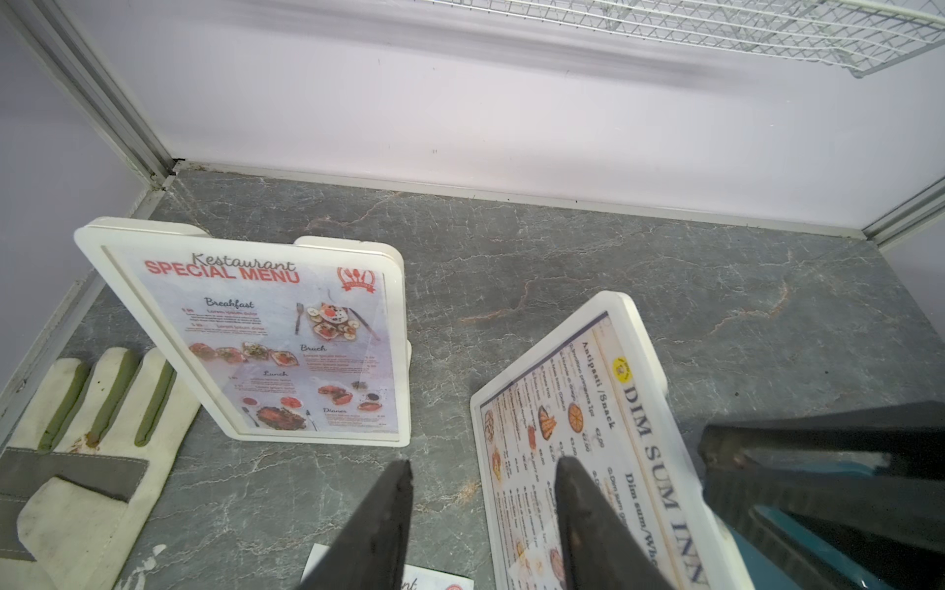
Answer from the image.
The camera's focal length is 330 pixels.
Q: Reading the image from its right edge, does the DIM SUM INN menu near column 588, row 408 come later than the SPECIAL MENU page near column 266, row 348?
1. yes
2. no
A: 2.
Q: To tow the SPECIAL MENU page near column 266, row 348 farther from the DIM SUM INN menu near column 588, row 408, which way should the robot drag it, left or right?
1. left
2. right
A: 1.
